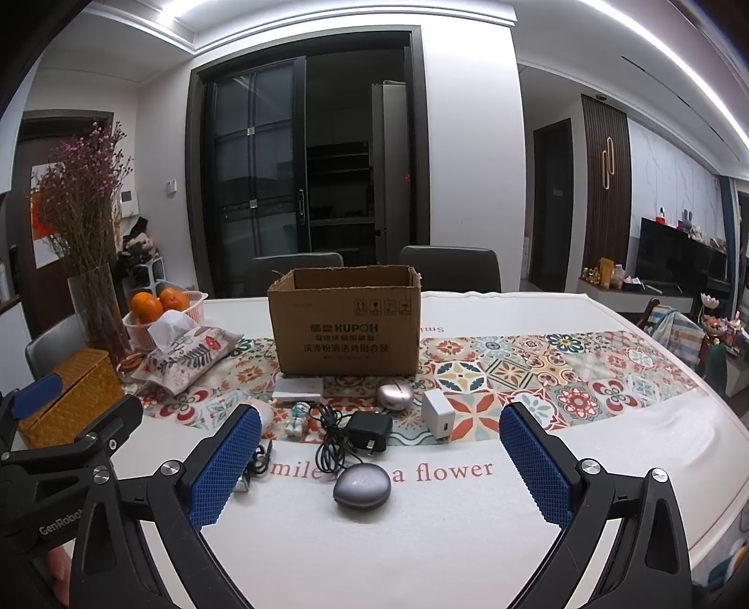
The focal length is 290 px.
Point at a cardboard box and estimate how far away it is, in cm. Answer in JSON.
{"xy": [355, 320], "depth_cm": 41.8}
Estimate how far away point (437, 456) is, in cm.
30.7
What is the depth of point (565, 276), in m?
2.68
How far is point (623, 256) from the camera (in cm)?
218.2
